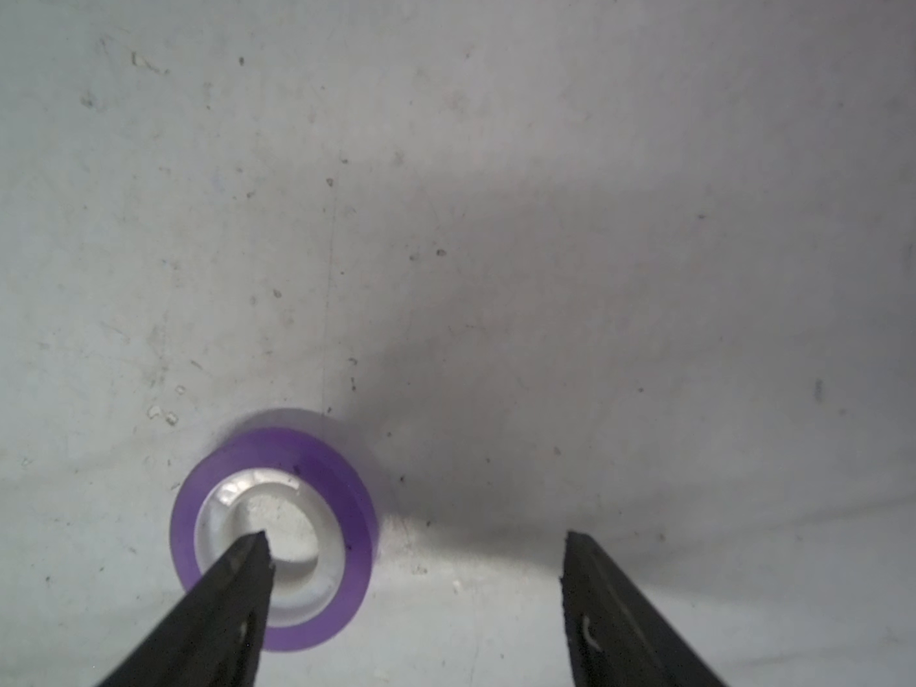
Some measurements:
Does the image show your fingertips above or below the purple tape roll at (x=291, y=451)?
below

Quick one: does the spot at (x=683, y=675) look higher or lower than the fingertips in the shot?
lower

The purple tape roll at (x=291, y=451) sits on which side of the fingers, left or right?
left

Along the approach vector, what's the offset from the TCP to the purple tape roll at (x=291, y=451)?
2.0 centimeters

